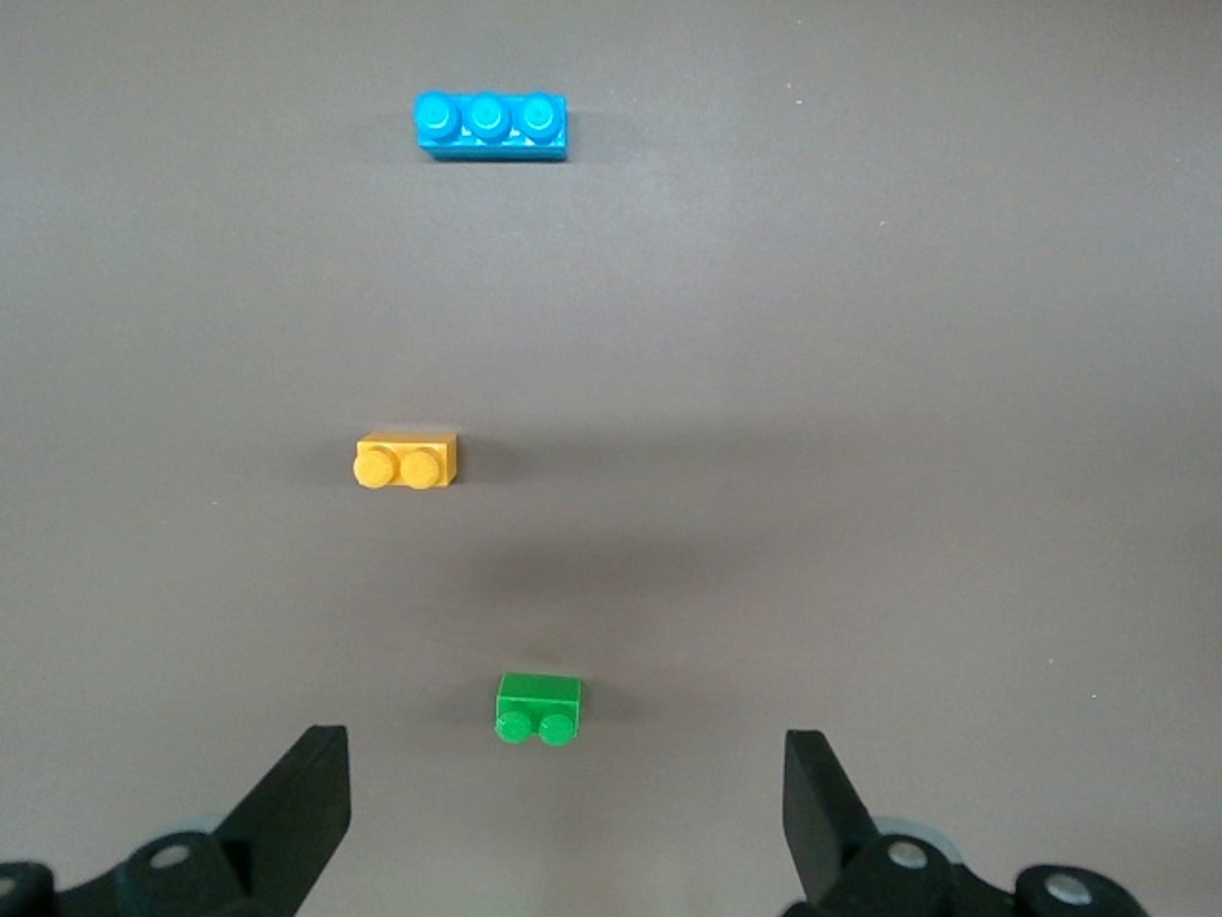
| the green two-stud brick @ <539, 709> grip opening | 6.5cm |
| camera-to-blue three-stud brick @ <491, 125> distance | 46.1cm |
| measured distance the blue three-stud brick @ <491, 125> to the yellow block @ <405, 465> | 22.6cm |
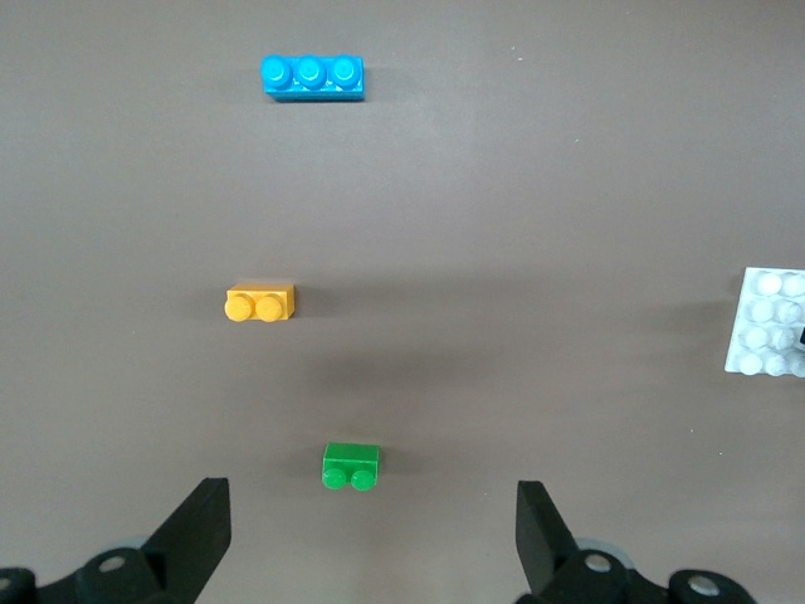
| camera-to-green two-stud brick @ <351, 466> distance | 55.7cm |
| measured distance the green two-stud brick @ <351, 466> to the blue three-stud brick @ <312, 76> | 41.1cm |
